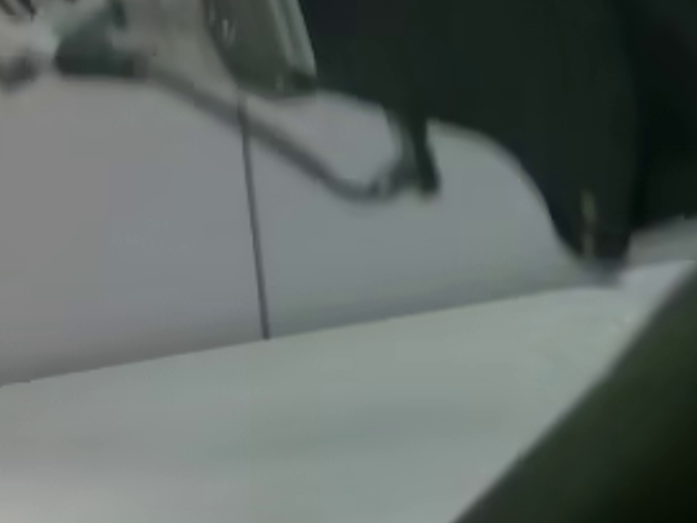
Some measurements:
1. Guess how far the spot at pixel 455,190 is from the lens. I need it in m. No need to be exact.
0.89m
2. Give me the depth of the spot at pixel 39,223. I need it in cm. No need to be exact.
81cm
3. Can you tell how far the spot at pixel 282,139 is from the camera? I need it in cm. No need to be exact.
84cm
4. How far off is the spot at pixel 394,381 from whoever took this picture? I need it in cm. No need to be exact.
75cm
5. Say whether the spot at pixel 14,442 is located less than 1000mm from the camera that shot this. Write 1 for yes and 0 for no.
1
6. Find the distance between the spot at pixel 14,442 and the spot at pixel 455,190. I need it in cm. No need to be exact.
30cm
